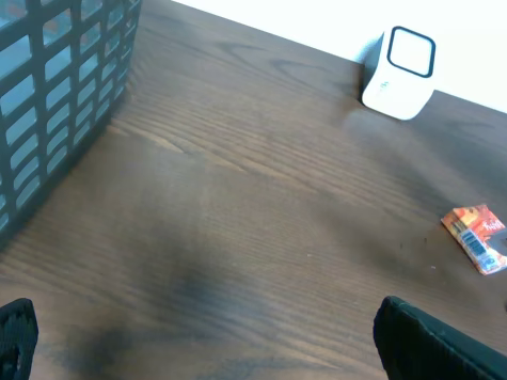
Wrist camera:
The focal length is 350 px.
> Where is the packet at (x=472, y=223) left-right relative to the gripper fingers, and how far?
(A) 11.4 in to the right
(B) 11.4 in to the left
(A) 11.4 in to the right
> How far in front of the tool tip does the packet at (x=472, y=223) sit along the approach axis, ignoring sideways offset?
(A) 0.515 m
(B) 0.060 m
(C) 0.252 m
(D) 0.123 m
(C) 0.252 m
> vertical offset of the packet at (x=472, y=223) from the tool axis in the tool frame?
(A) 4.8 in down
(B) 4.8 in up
(A) 4.8 in down
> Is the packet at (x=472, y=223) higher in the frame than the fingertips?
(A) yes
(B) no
(A) yes
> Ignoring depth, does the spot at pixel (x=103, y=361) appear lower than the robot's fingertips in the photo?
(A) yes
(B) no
(A) yes
